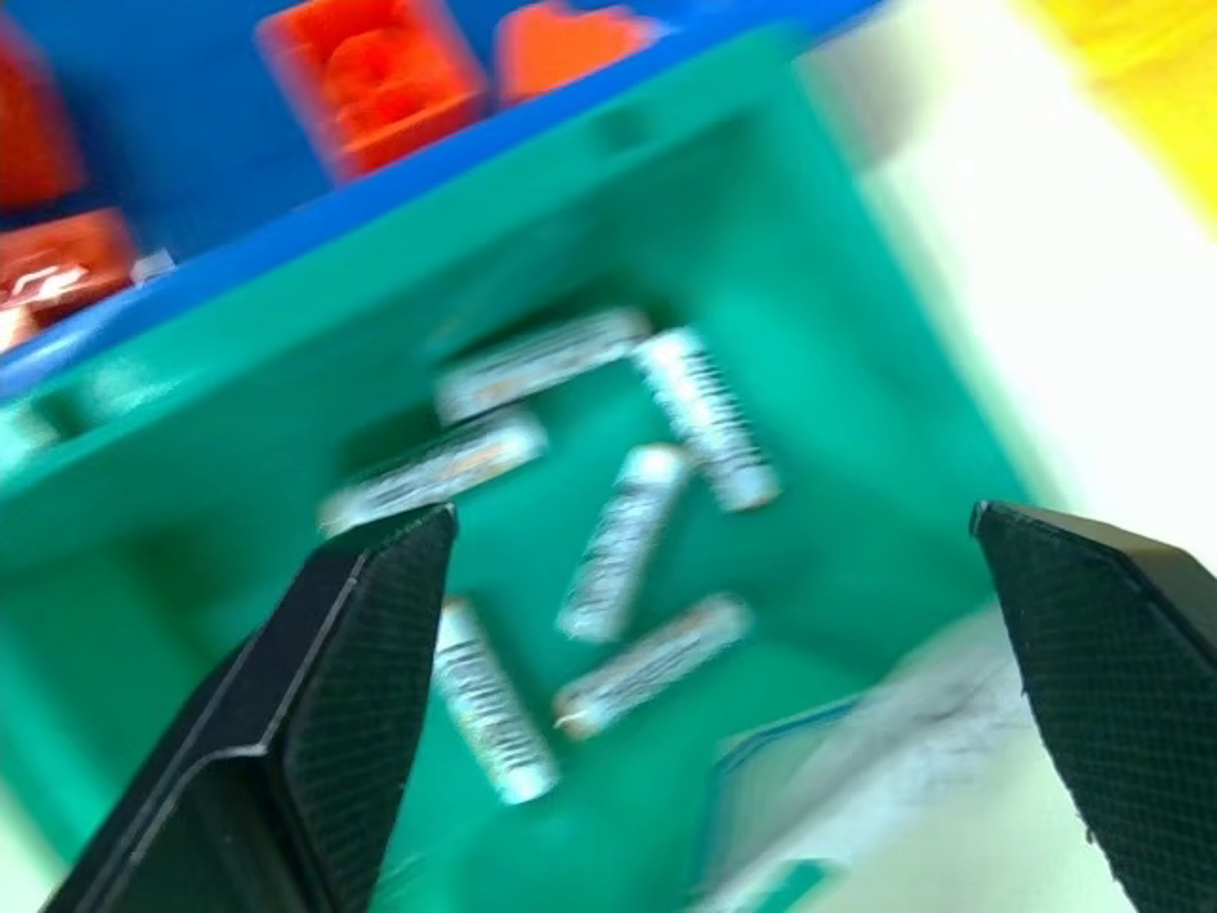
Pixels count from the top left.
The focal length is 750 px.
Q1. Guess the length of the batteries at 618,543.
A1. 2.1 inches.

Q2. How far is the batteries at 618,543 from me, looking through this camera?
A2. 7.4 inches.

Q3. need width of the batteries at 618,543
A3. 0.7 inches.

